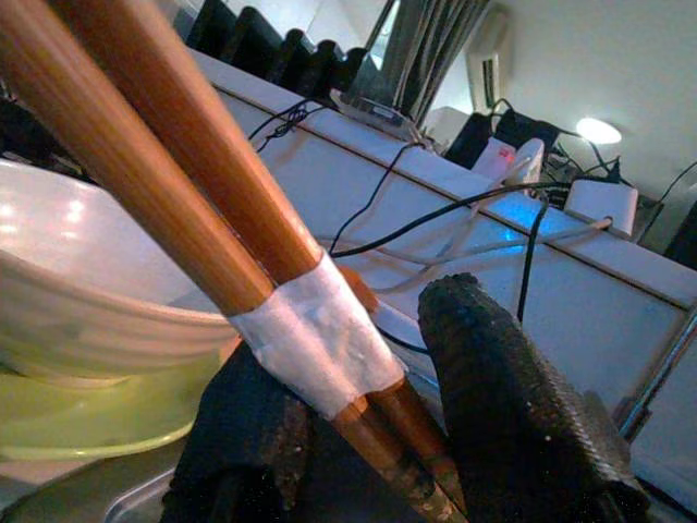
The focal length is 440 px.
Find the chopsticks and give the pixel.
Answer: (207, 184)
If I'm looking through this camera, how far away is the white bowl at (87, 293)? No need to be exact.
Answer: 0.14 meters
the depth at the surface at (500, 122)? No need to be exact.
Answer: 0.59 meters
Find the distance between the surface at (257, 338) and the camera. No need to be exact.
Answer: 0.06 meters
